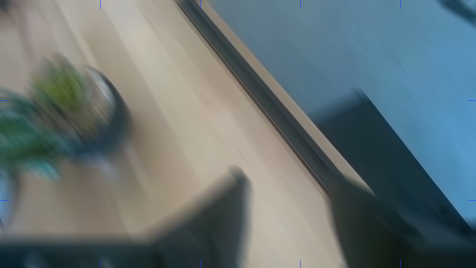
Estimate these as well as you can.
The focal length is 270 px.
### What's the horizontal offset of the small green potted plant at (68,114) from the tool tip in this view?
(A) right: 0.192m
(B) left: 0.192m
(B)

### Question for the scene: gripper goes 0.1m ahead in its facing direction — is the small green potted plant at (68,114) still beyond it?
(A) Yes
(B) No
(A)

